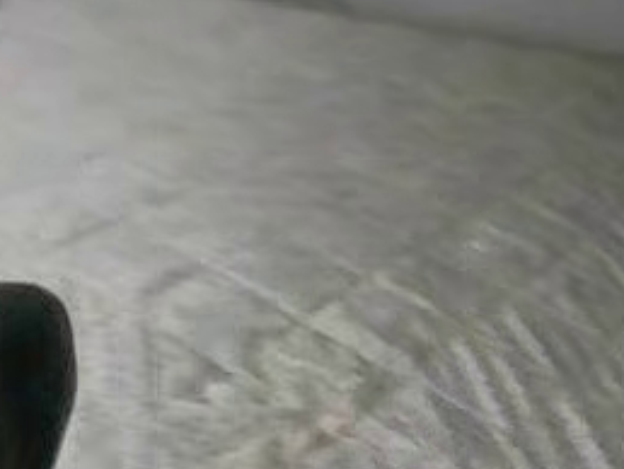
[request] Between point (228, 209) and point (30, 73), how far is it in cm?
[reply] 31.2
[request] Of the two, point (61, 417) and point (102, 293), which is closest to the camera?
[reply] point (61, 417)
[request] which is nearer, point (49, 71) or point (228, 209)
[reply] point (228, 209)
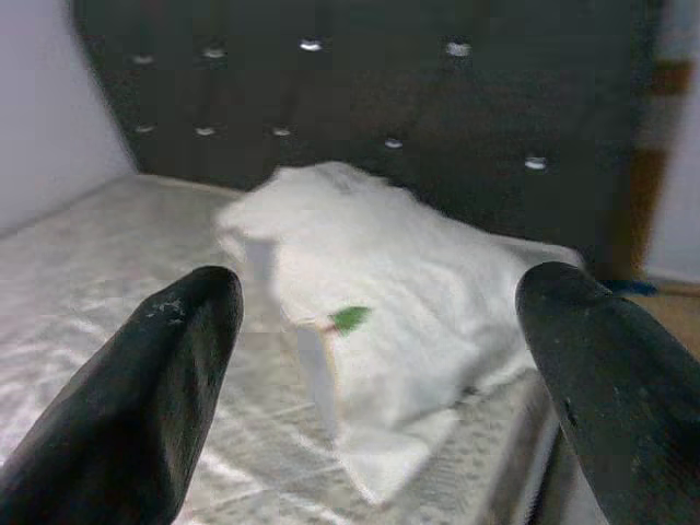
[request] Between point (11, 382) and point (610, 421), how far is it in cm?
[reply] 92.7
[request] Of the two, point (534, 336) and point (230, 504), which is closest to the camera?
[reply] point (534, 336)
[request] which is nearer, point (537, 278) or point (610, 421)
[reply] point (610, 421)
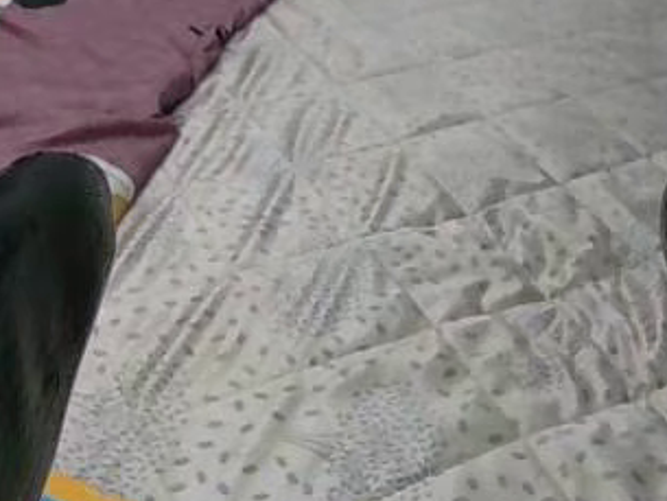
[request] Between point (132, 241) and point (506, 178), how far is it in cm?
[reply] 29.9
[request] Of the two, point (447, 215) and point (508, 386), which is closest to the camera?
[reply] point (508, 386)
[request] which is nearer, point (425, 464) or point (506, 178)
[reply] point (425, 464)
